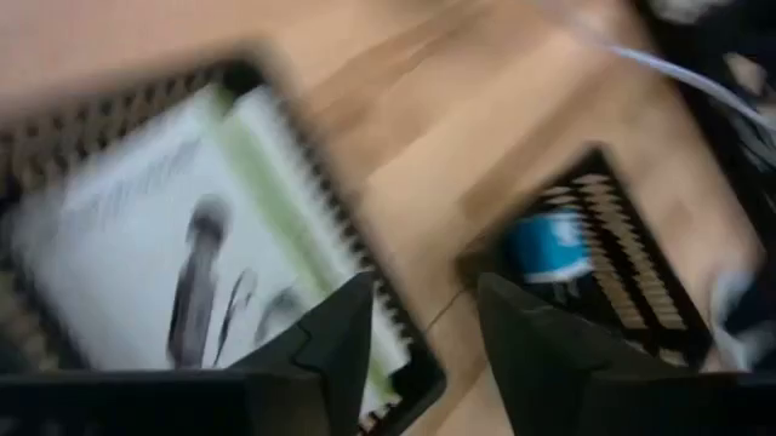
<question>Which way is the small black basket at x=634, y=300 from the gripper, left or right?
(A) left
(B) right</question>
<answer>(B) right</answer>
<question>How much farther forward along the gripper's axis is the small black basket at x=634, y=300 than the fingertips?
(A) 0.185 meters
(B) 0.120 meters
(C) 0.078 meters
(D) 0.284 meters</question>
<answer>(B) 0.120 meters</answer>
